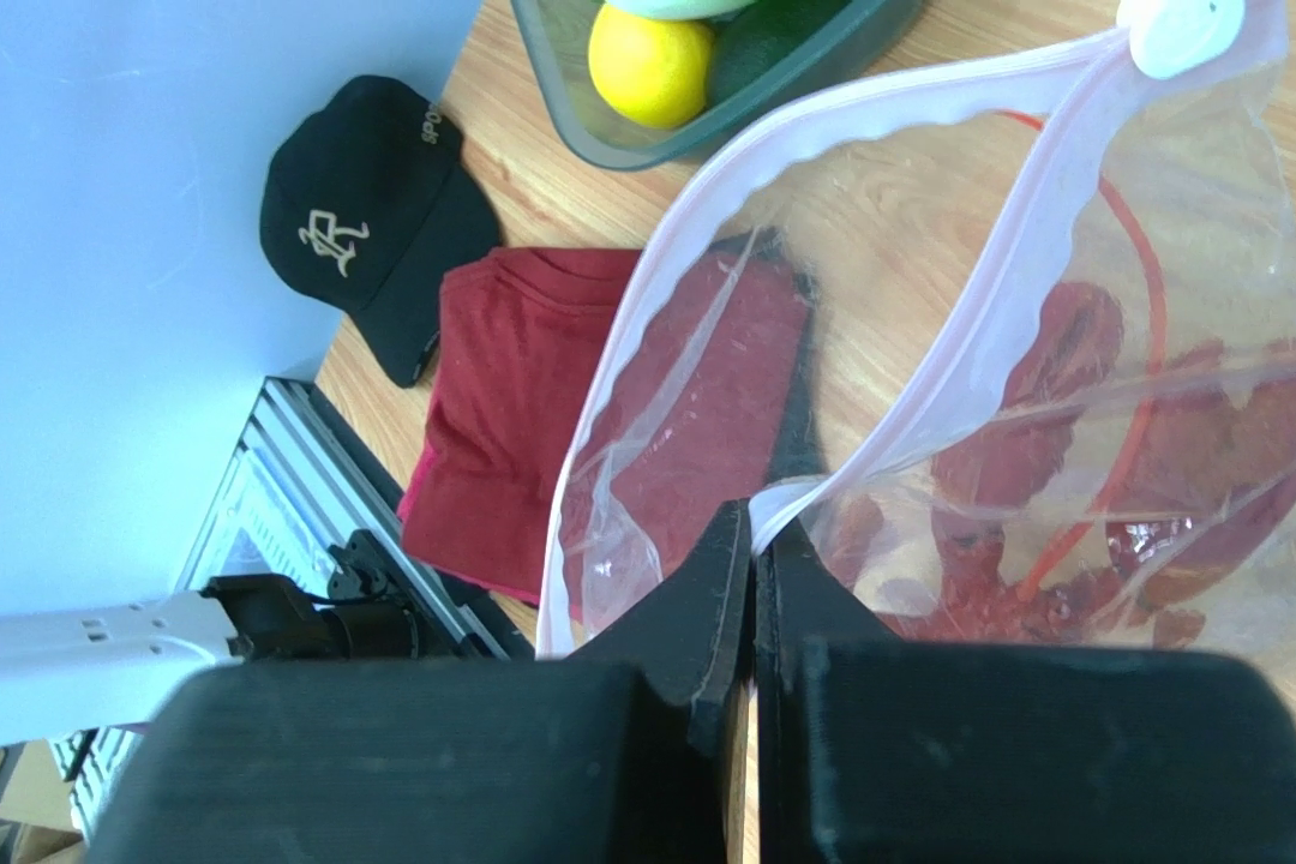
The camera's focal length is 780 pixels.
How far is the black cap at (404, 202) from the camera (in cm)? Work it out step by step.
Actual size ~ 17.2 cm
Edges: (315, 299), (463, 138)
Size in pixels = sqrt((463 - 315)**2 + (299 - 138)**2) = 219 px
Depth = focal length * actual size / size in pixels = 780 * 17.2 / 219 = 61.3 cm
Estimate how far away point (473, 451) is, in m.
0.52
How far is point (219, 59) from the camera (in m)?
0.56
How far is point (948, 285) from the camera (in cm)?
40.1
